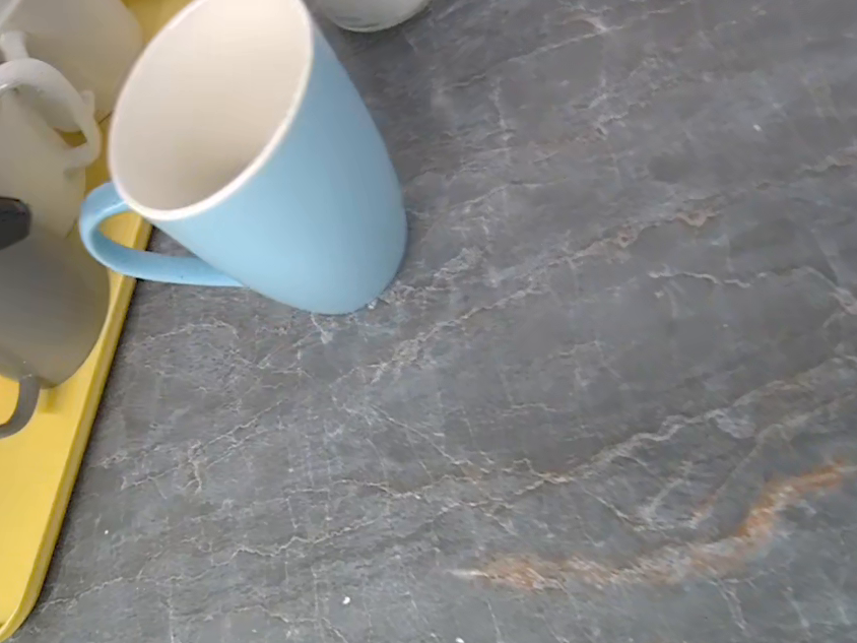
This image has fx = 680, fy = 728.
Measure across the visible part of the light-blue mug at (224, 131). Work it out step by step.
Physical size ≈ 10.0 cm
Edges: (116, 110), (391, 165)
Size in pixels = √((391 - 116)² + (165 - 110)²) = 280 px
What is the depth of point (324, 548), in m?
0.273
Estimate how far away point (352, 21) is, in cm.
33.2
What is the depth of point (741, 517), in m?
0.206
